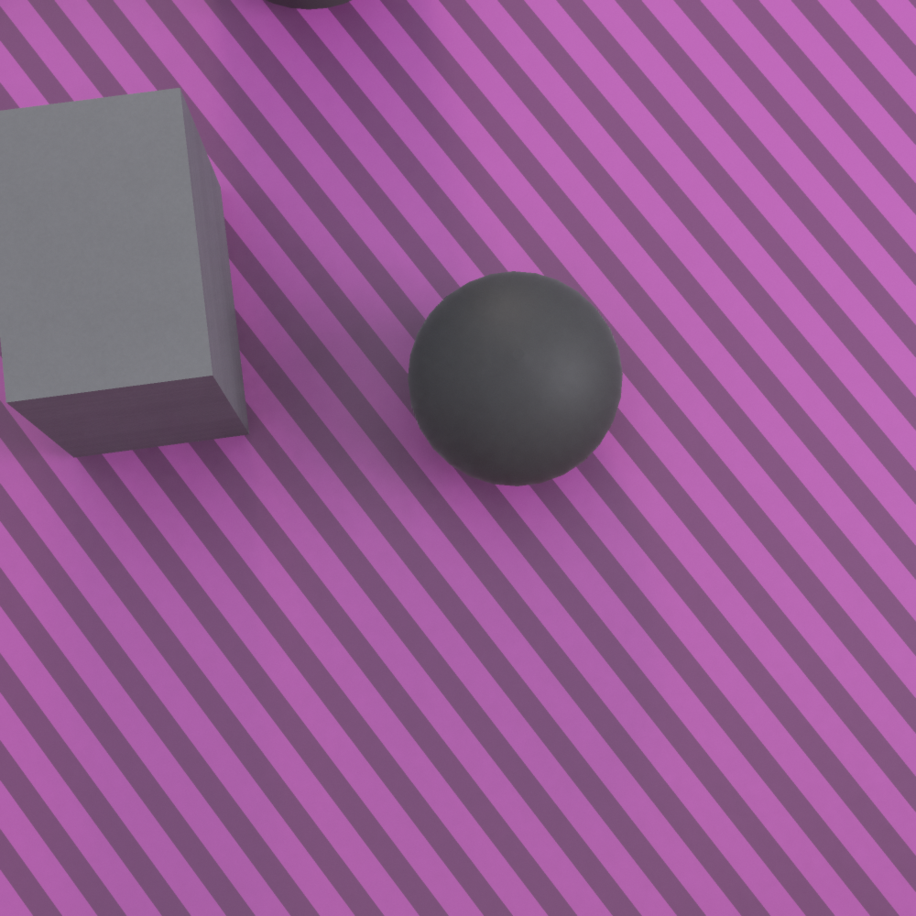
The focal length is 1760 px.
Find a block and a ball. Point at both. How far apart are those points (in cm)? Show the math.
Block: pixel (116, 277), depth ~ 32.0 cm
Ball: pixel (515, 378), depth ~ 33.1 cm
Gap across the image ~ 7.5 cm
Depth gap = 33.1 - 32.0 = 1.1 cm
Total distance = sqrt(gap across the image**2 + depth gap**2) = sqrt(7.5**2 + 1.1**2) = 7.6 cm
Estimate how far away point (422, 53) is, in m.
0.387
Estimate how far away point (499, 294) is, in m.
0.338
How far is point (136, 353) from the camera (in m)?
0.317
